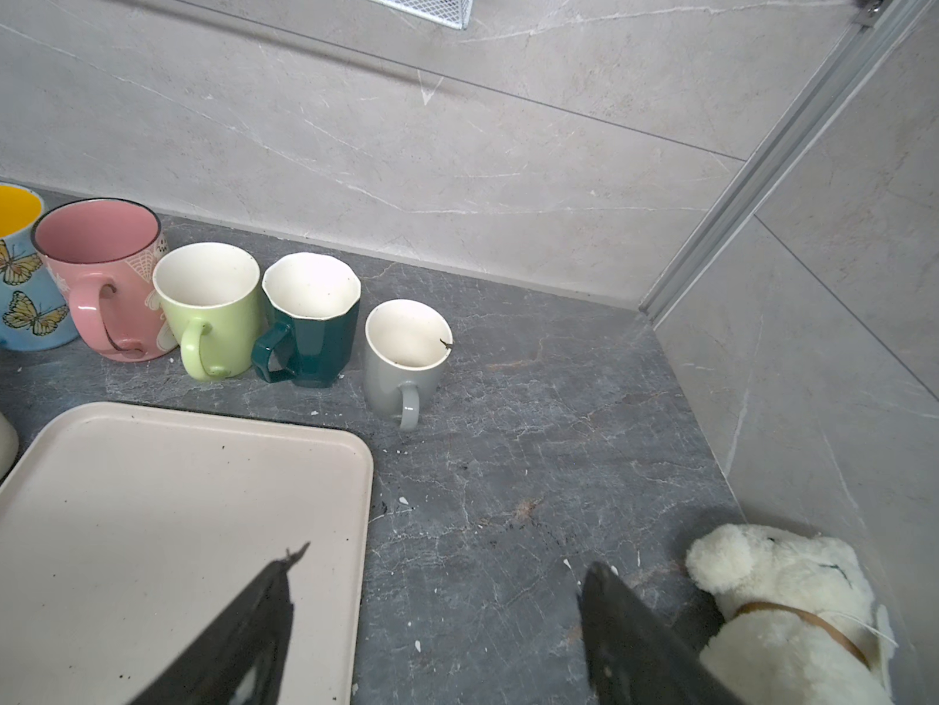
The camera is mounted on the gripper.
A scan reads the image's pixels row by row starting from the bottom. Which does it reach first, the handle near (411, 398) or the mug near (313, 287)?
the handle
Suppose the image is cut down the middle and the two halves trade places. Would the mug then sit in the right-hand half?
yes
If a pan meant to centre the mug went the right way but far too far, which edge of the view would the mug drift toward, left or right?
right
